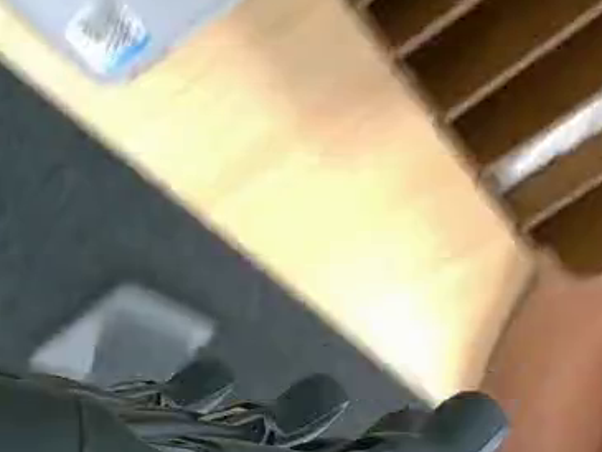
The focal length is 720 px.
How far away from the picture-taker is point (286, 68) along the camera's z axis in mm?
337

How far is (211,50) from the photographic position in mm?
321

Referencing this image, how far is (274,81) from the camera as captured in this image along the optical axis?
1.117 feet

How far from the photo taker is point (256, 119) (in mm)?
353

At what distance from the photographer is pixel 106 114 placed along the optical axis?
32.8cm

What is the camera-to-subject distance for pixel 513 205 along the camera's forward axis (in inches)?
10.44

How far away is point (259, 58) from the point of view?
1.082 feet

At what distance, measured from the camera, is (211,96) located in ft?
1.106
